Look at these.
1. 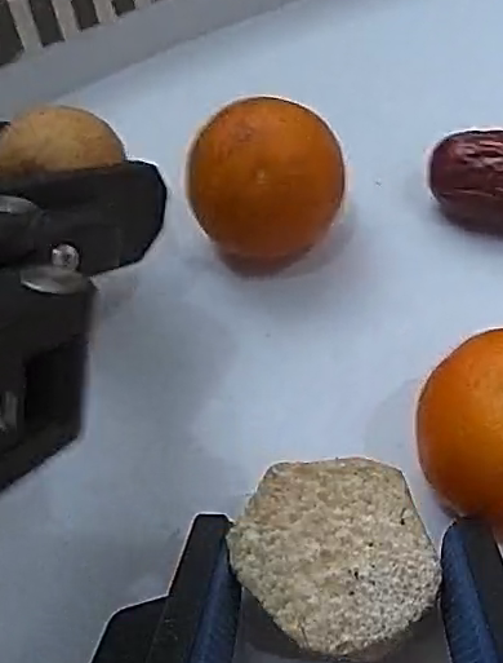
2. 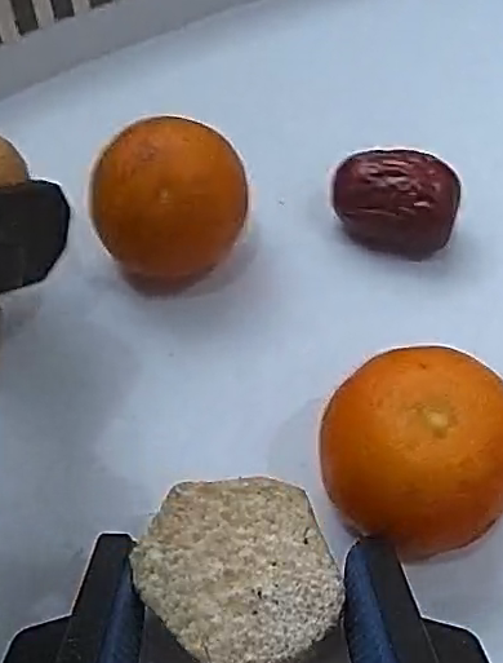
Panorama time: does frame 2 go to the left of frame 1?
No
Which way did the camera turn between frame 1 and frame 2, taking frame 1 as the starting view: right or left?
Right
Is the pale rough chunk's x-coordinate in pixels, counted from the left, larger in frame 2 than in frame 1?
No
